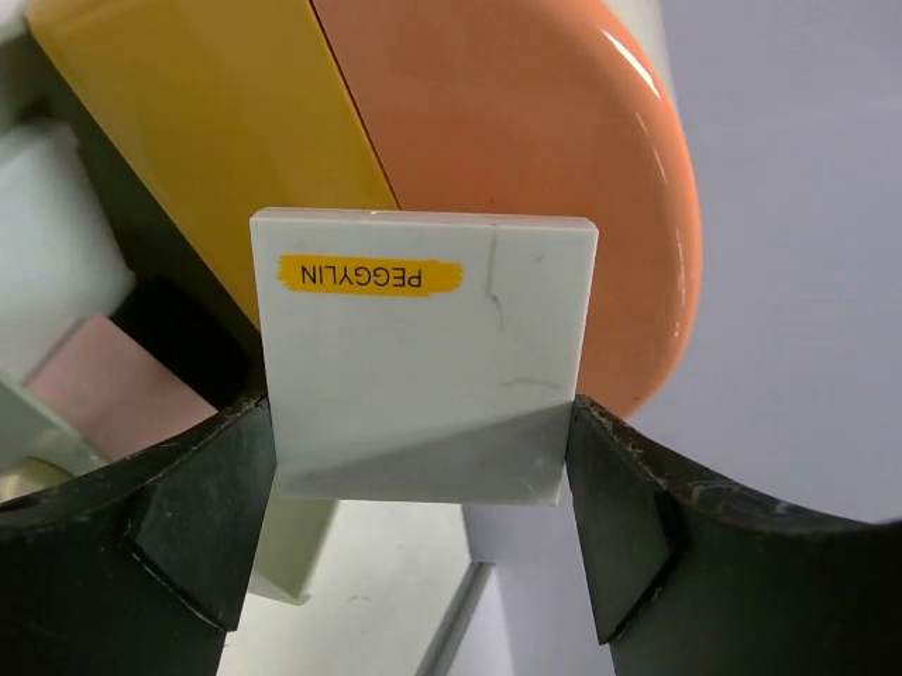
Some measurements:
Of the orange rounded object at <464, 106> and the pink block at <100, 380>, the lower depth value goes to the orange rounded object.
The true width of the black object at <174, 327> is 3.0 centimetres.
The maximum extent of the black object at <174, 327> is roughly 6.6 centimetres.
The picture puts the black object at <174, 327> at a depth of 23.7 centimetres.
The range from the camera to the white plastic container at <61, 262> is 19.2 centimetres.
